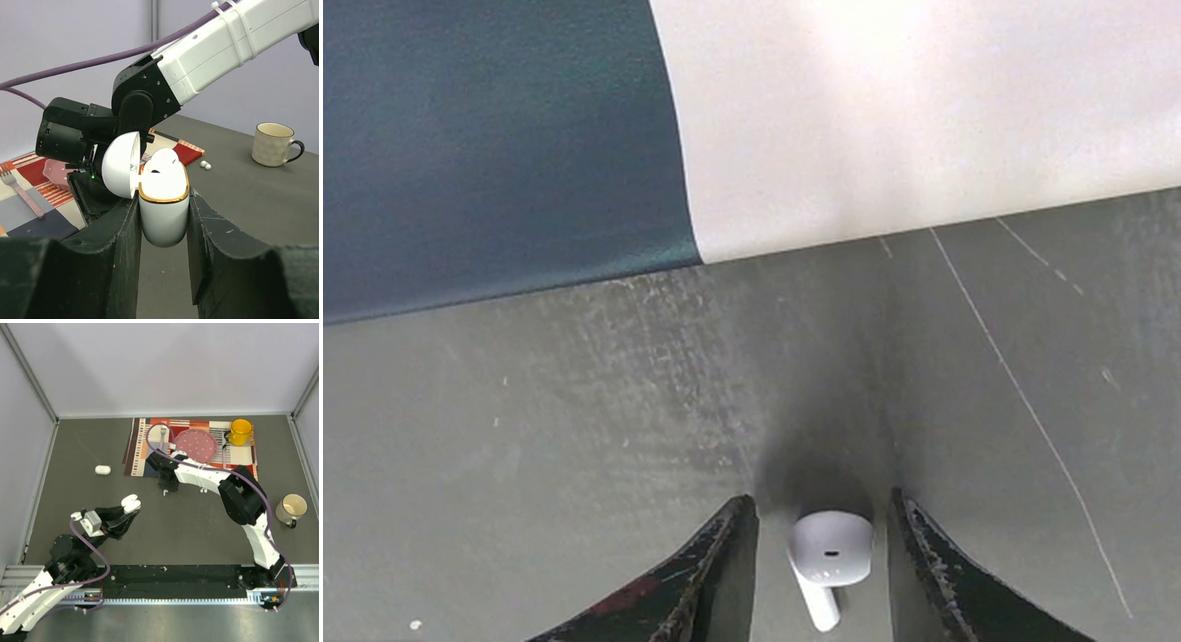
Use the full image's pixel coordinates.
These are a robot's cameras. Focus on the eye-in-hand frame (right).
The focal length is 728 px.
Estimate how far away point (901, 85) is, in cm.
11.5
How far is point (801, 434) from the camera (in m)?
0.147
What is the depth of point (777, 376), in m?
0.143
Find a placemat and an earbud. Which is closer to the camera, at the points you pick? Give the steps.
Placemat: pixel (952, 111), depth ~ 11.5 cm
Earbud: pixel (828, 554), depth ~ 14.5 cm
Comparison: 11.5 < 14.5
Answer: placemat
